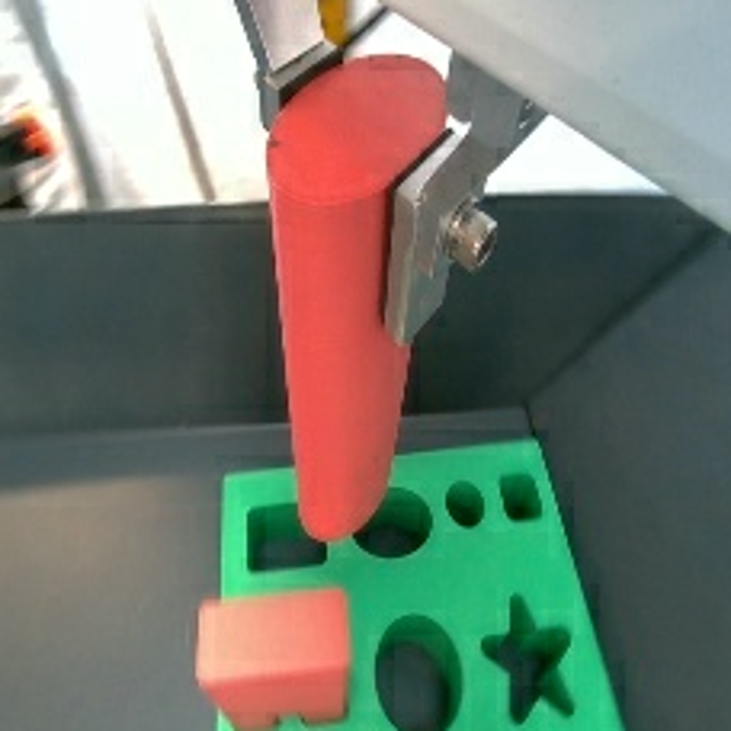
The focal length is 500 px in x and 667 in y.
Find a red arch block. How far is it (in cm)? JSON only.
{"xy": [267, 655], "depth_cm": 20.7}
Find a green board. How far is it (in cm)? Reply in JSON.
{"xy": [543, 559], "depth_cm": 32.9}
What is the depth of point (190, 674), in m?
0.341
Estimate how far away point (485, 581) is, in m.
0.322
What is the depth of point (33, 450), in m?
0.418
